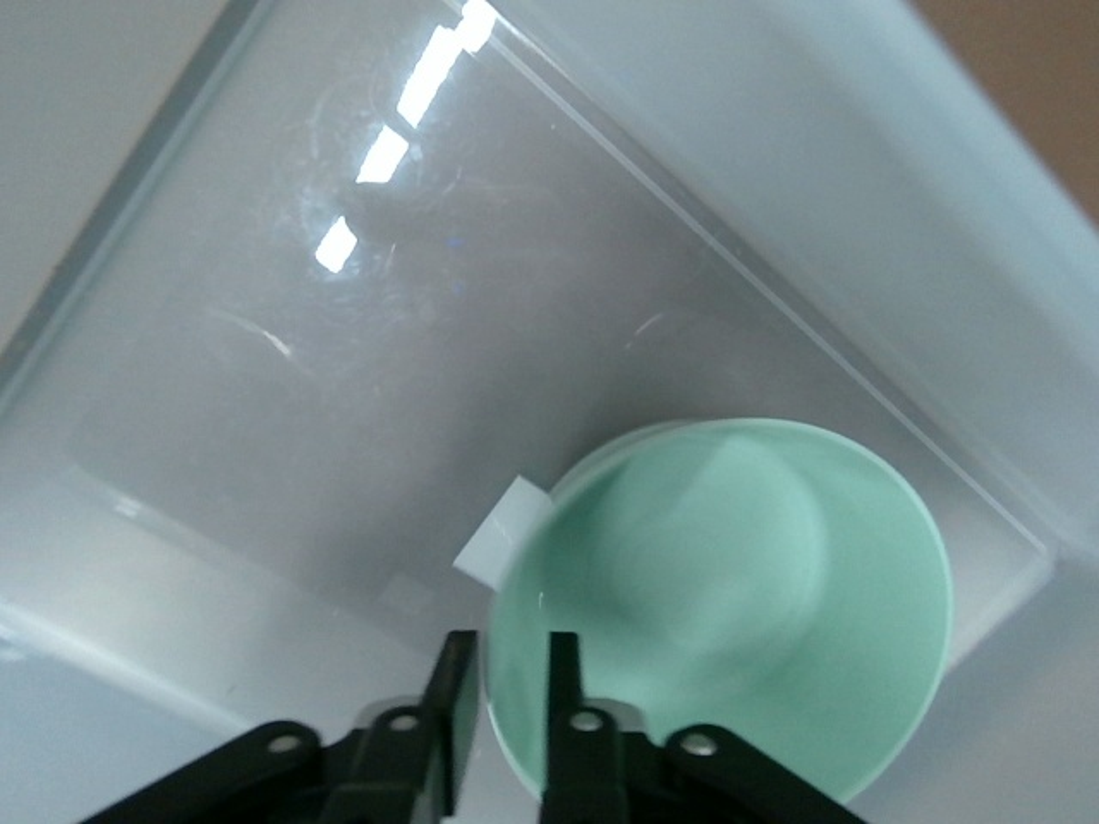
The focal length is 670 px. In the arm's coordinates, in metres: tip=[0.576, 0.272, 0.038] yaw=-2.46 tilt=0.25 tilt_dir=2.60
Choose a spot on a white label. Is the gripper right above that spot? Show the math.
White label: pixel (498, 531)
Going straight down, the gripper lands at: (511, 645)
Gap right in the picture ≈ -0.002 m
Gap up in the picture ≈ 0.013 m
Picture right, in the arm's axes = (cos(yaw), sin(yaw)) = (cos(-2.46), sin(-2.46)) = (-0.777, -0.630)
Picture up, in the arm's axes = (-sin(yaw), cos(yaw)) = (0.630, -0.777)
Move = gap right · picture right + gap up · picture up = -0.002 · (-0.777, -0.630) + 0.013 · (0.630, -0.777) = (0.010, -0.009) m
Target = tip + move = (0.576, 0.272) + (0.010, -0.009) = (0.586, 0.263) m
Length of the move = √(0.010² + (-0.009)²) = 0.013 m
Lined up (within 0.02 m)? 0.013 < 0.02, so yes
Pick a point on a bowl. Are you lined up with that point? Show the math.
Bowl: pixel (739, 599)
Going straight down, the gripper lands at: (511, 645)
Gap right in the picture ≈ 0.070 m
Gap up in the picture ≈ -0.008 m (as if seen from straight overhead; perspective puts the point's pixel above the landing spot)
Picture right, in the arm's axes = (cos(yaw), sin(yaw)) = (cos(-2.46), sin(-2.46)) = (-0.777, -0.630)
Picture up, in the arm's axes = (-sin(yaw), cos(yaw)) = (0.630, -0.777)
Move = gap right · picture right + gap up · picture up = 0.070 · (-0.777, -0.630) + (-0.008) · (0.630, -0.777) = (-0.059, -0.038) m
Target = tip + move = (0.576, 0.272) + (-0.059, -0.038) = (0.517, 0.234) m
Length of the move = √((-0.059)² + (-0.038)²) = 0.070 m
Lined up (within 0.02 m)? 0.070 ≥ 0.02, so no
